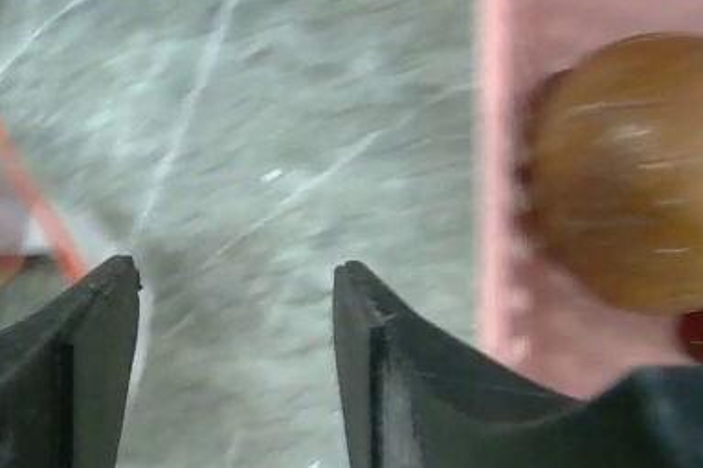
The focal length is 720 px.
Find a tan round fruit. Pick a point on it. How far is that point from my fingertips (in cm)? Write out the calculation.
Where the fingertips would meet: pixel (248, 265), depth: about 14.9 cm
Tan round fruit: pixel (680, 188), depth: about 16.8 cm
Ahead = object depth - fingertip depth = 16.8 - 14.9 = 1.9 cm
Right of the fingertips: about 10.1 cm
Down from the fingertips: about -1.6 cm
Distance = sqrt(ahead^2 + right^2 + down^2) = sqrt(1.9^2 + 10.1^2 + (-1.6)^2) = 10.4 cm
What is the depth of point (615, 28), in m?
0.256
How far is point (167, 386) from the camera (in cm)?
30.0
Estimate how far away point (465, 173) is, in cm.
27.1
